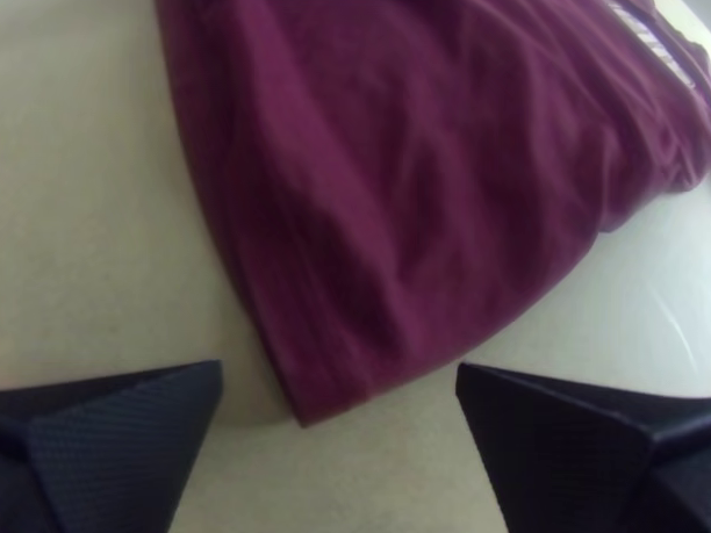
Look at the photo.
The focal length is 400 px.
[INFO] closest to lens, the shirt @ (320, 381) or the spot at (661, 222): shirt @ (320, 381)
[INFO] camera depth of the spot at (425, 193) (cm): 16.4
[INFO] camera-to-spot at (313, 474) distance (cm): 12.6
